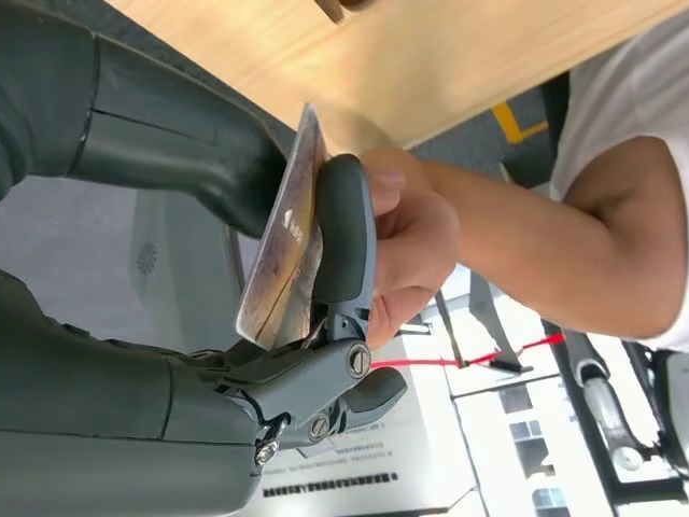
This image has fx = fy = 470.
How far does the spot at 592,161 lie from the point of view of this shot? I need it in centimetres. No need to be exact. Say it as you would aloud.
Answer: Fifty-six centimetres.
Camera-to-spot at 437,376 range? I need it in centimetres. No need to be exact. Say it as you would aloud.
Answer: Four hundred ninety-one centimetres.
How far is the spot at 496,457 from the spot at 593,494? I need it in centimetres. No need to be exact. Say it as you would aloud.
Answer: Eighty-five centimetres.
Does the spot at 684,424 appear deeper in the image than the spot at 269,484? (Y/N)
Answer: N.
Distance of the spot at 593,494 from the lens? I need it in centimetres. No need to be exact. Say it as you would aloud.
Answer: Four hundred thirty-six centimetres.
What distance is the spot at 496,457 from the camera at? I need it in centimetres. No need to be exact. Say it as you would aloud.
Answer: Four hundred sixty-nine centimetres.
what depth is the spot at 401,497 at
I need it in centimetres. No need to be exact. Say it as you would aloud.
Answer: Four hundred nineteen centimetres.
